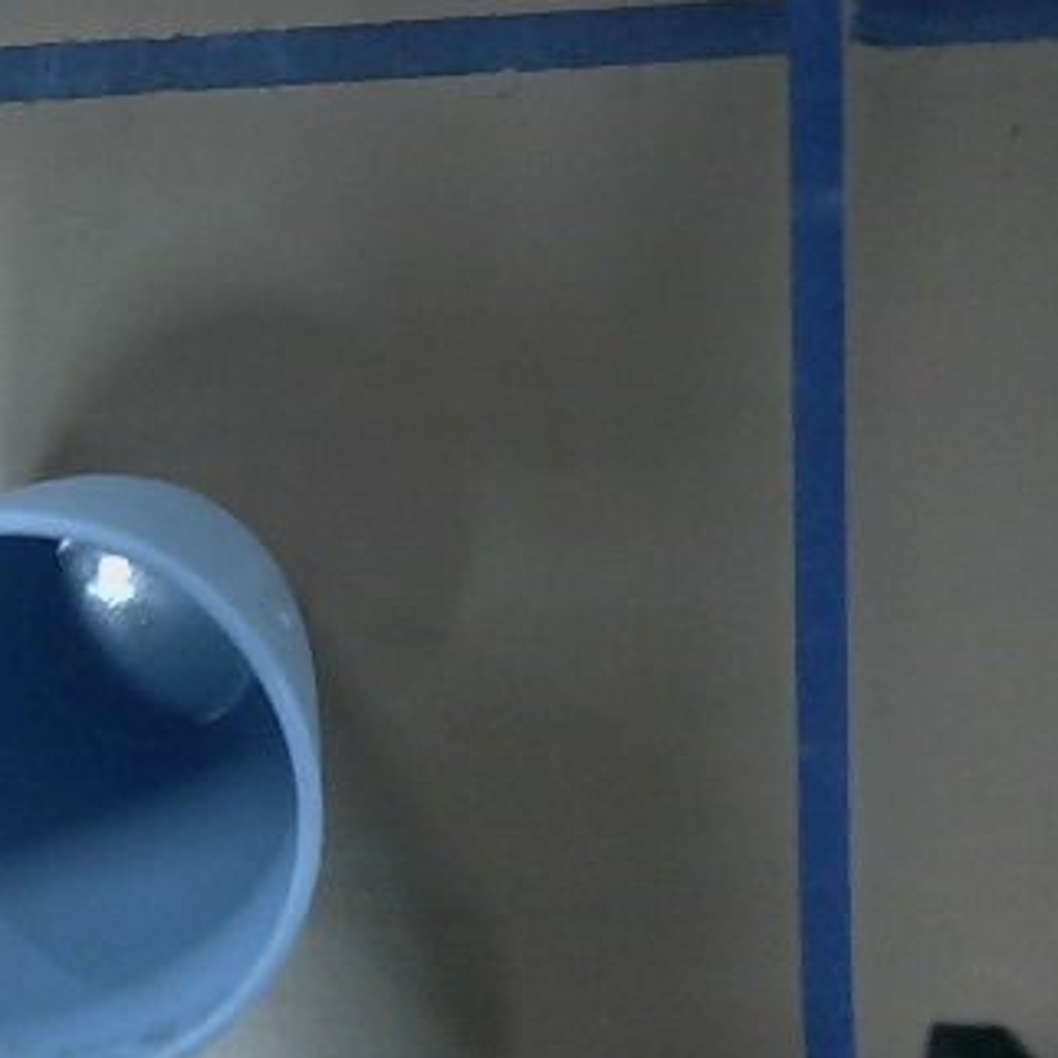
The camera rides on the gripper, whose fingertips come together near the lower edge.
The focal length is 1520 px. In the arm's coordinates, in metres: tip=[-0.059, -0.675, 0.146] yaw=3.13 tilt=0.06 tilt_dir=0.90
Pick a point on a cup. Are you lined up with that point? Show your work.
Cup: pixel (21, 790)
Going straight down, the gripper lands at: (435, 689)
Offset right in the image ≈ -0.074 m
Offset up in the image ≈ -0.009 m
Image right, in the arm's axes = (cos(yaw), sin(yaw)) = (cos(3.13), sin(3.13)) = (-1.000, 0.012)
Image up, in the arm's axes = (-sin(yaw), cos(yaw)) = (-0.012, -1.000)
Move = offset right × image right + offset up × image up = -0.074 × (-1.000, 0.012) + (-0.009) × (-0.012, -1.000) = (0.074, 0.008) m
Target = tip + move = (-0.059, -0.675) + (0.074, 0.008) = (0.015, -0.667) m
Distance to move = √(0.074² + 0.008²) = 0.074 m
Lined up (within 0.02 m)? 0.074 ≥ 0.02, so no
